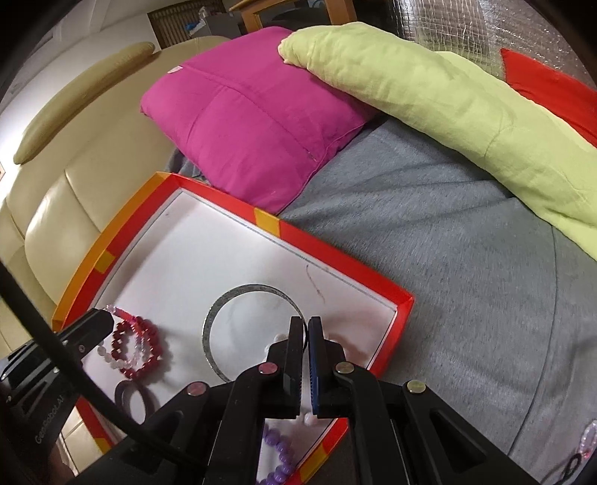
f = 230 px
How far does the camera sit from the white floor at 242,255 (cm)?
19.0 cm
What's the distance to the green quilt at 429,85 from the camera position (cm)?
15.5 cm
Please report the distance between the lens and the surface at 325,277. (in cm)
17.6 cm
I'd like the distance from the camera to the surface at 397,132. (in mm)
262 mm
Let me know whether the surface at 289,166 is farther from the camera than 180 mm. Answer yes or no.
yes
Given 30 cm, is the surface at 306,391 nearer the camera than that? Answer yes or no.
yes
